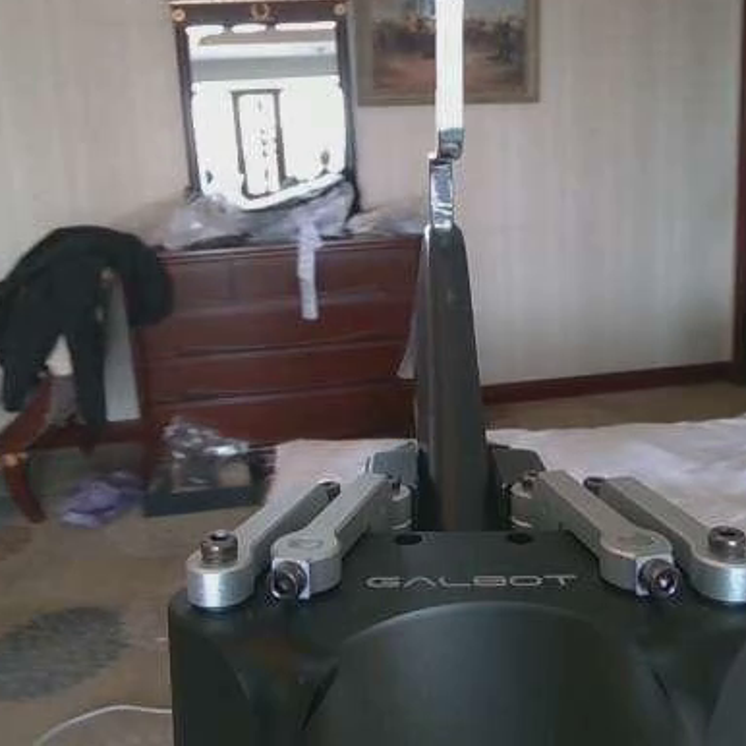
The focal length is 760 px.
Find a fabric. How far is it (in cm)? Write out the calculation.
Position in the image: (49, 296)
Opposite edges: (11, 411), (116, 233)
Size in pixels = √((116 − 11)² + (411 − 233)²) = 207 px
Physical size ≈ 69.7 cm
Distance = focal length × physical size ÷ size in pixels = 760 × 69.7 ÷ 207 = 255.9 cm
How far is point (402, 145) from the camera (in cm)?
337.9
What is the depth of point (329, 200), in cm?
295.5
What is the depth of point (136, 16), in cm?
313.3
